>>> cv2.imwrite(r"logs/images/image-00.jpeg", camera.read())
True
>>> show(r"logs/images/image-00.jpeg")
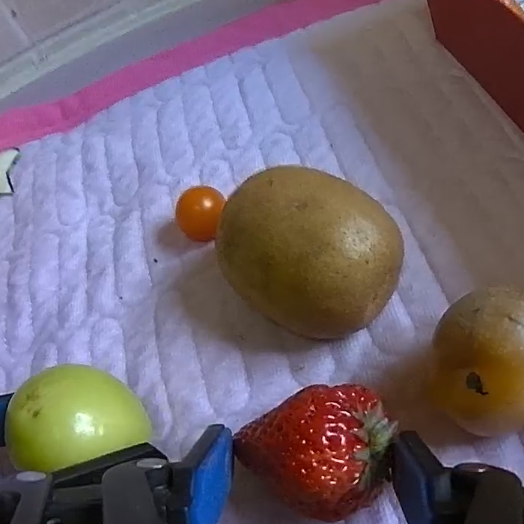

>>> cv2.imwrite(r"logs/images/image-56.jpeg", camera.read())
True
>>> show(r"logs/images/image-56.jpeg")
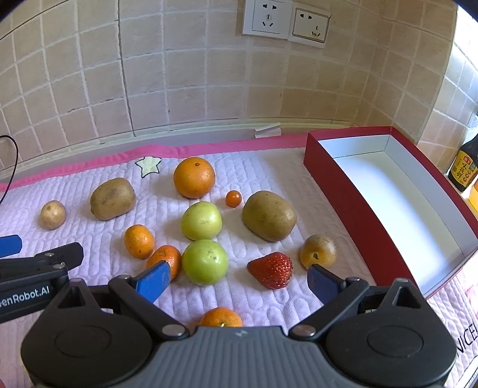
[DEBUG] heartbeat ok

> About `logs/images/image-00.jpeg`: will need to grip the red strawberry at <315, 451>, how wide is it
Best guess: 33 millimeters.
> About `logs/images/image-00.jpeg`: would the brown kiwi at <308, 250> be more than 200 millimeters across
no
